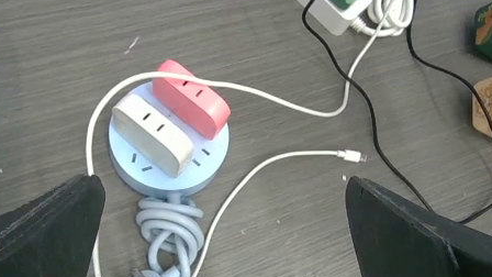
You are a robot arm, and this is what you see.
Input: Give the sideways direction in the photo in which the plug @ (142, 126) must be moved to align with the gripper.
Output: right
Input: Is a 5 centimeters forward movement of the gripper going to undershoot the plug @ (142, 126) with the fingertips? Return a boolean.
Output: true
